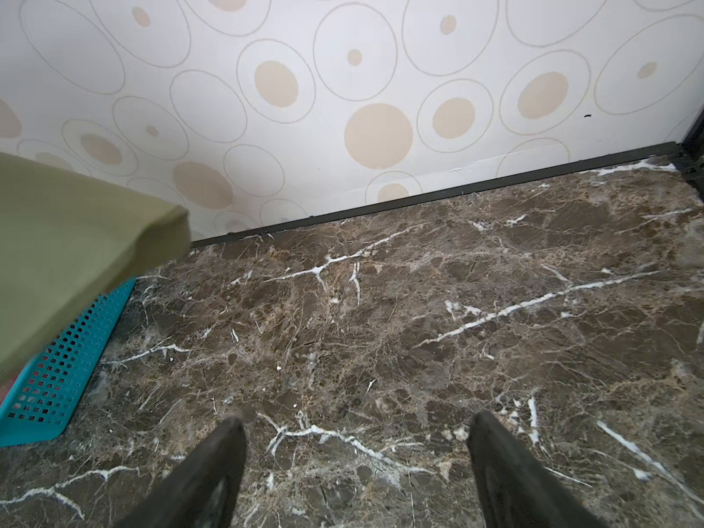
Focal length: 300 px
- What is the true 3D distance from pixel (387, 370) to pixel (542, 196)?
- approximately 31.4cm
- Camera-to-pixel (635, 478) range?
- approximately 24.6cm
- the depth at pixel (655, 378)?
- approximately 27.3cm
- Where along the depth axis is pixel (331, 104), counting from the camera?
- approximately 41.4cm
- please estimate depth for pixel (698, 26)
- approximately 30.6cm
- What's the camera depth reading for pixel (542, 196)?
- approximately 41.2cm
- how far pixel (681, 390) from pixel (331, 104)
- approximately 48.2cm
